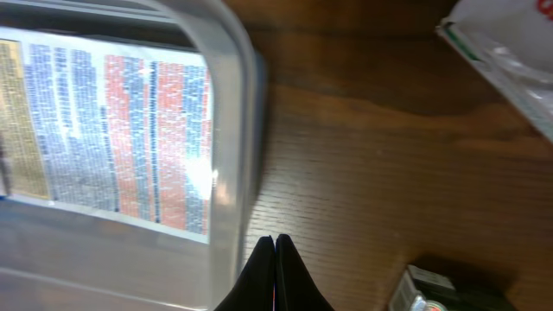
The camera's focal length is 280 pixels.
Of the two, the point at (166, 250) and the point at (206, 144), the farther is the point at (166, 250).
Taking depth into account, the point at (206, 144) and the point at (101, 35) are 8.3 cm apart.
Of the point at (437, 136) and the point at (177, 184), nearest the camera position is the point at (437, 136).
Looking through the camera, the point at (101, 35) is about 15.5 cm away.
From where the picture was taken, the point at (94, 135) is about 17.6 cm away.
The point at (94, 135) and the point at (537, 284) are 29.1 cm apart.
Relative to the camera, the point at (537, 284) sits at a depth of 17.2 cm.
